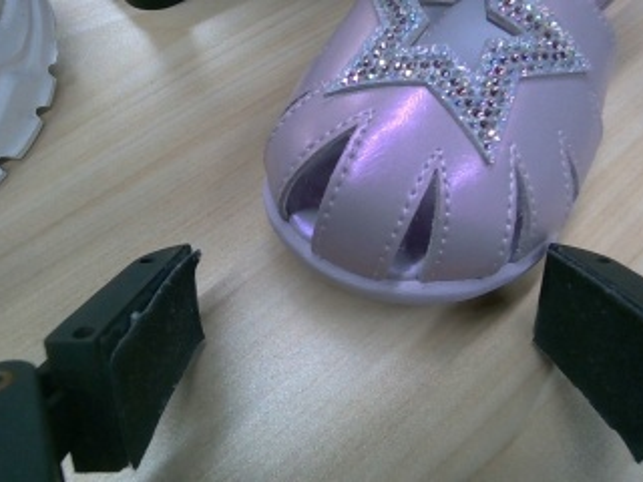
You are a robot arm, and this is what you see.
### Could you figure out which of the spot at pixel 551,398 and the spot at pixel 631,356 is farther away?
spot at pixel 551,398

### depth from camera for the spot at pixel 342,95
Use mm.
80

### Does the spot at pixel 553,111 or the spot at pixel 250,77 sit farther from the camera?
spot at pixel 250,77

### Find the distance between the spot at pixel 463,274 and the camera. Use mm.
90

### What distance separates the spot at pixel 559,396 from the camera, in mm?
96

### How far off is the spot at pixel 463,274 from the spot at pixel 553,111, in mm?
35

